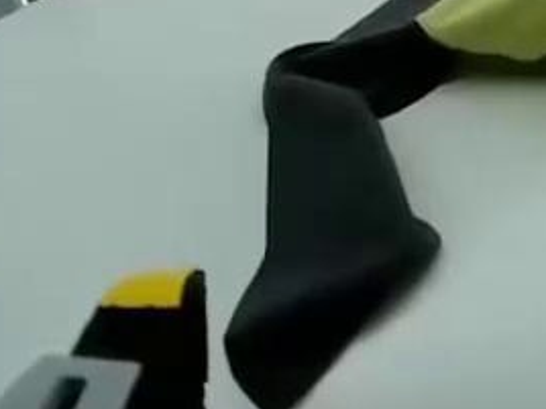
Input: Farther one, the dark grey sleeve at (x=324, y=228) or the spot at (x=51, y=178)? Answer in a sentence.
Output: In this photo, of the dark grey sleeve at (x=324, y=228) and the spot at (x=51, y=178), the more distant one is the spot at (x=51, y=178).
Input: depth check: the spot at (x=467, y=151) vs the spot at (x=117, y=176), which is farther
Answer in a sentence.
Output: As for the spot at (x=467, y=151) and the spot at (x=117, y=176), the farther away is the spot at (x=117, y=176).
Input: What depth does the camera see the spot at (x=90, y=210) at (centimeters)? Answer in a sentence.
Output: The range from the camera to the spot at (x=90, y=210) is 28.2 centimetres.
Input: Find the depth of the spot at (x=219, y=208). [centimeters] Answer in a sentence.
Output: The scene depth at the spot at (x=219, y=208) is 25.2 centimetres.
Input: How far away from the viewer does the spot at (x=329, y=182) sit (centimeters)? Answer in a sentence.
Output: The photo places the spot at (x=329, y=182) at a depth of 22.0 centimetres.
